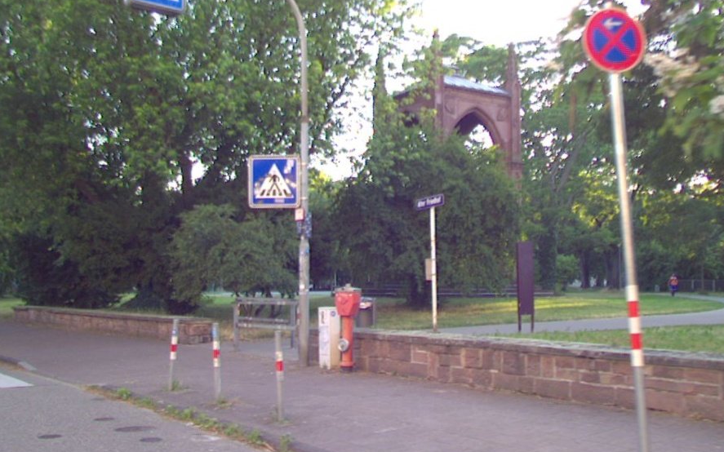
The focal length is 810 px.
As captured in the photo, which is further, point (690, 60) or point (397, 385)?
point (397, 385)

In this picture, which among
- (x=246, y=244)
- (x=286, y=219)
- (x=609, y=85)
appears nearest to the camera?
(x=609, y=85)

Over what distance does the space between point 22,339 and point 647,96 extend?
20.2 m

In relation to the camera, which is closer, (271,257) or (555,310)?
(271,257)

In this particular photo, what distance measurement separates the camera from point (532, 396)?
30.6 ft

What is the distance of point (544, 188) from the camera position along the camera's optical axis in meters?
52.7

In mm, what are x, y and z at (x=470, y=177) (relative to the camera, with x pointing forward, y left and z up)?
(28467, -3799, 1634)

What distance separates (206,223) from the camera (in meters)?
22.0

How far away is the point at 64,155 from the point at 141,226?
15.5ft

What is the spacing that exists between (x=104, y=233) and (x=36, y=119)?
5.26 m

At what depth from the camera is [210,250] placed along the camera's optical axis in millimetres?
20325

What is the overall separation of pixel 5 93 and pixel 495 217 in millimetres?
15622

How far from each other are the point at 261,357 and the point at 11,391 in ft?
14.5

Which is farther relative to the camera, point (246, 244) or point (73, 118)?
point (73, 118)

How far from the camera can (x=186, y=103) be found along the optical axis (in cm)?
2281

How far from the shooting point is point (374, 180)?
25.9 m

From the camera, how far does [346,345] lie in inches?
469

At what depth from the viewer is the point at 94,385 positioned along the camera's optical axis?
40.5 ft

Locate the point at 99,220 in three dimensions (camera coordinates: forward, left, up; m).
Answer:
(22.99, 7.35, 0.13)

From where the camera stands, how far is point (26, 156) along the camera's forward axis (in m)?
25.7

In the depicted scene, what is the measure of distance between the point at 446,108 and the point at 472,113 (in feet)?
5.31

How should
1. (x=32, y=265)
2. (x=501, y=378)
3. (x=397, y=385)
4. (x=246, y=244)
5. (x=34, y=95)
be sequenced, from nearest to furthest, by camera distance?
(x=501, y=378), (x=397, y=385), (x=246, y=244), (x=34, y=95), (x=32, y=265)

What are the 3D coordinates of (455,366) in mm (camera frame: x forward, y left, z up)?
(10496, -1219, -1776)
